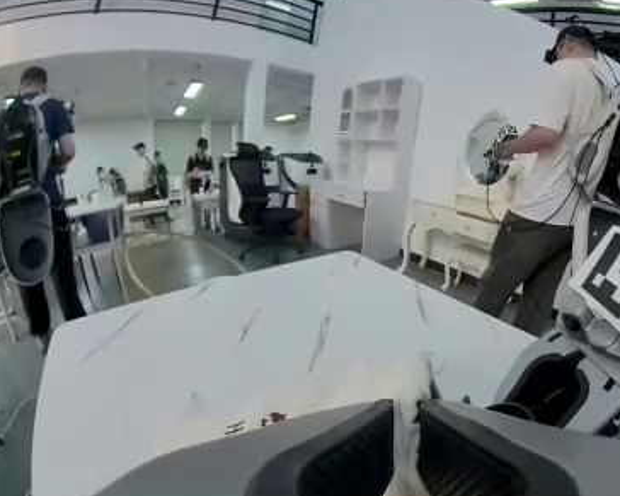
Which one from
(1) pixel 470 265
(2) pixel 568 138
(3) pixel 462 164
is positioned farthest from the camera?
(3) pixel 462 164

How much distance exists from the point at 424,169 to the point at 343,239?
4.071 feet

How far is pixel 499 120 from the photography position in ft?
5.479

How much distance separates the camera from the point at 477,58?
68.65 inches

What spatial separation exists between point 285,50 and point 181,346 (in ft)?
14.811

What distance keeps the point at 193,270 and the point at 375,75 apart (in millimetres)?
2950

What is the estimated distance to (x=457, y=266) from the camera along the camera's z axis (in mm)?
1957

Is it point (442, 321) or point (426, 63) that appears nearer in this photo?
point (442, 321)

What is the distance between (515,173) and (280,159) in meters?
2.803

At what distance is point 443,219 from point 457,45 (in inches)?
69.99

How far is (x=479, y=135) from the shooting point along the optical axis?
1.869 metres

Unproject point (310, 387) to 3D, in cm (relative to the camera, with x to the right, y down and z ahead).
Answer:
(-0.7, 16.8, 29.4)

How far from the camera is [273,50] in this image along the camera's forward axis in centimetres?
356.1

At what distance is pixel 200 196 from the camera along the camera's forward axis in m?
3.796

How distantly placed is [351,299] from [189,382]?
30.8 centimetres

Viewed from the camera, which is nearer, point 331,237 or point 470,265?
point 470,265

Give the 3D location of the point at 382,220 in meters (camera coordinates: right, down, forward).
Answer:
(0.716, -0.288, 2.555)

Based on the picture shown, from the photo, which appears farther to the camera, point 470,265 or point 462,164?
point 462,164

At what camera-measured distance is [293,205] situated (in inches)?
135.20

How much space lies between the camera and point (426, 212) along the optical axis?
6.573 feet

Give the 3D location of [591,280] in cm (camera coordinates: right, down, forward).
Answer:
(19.2, 1.8, 10.7)

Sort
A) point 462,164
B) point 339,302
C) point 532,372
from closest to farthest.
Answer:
point 532,372 → point 339,302 → point 462,164

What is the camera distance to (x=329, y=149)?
3.684m
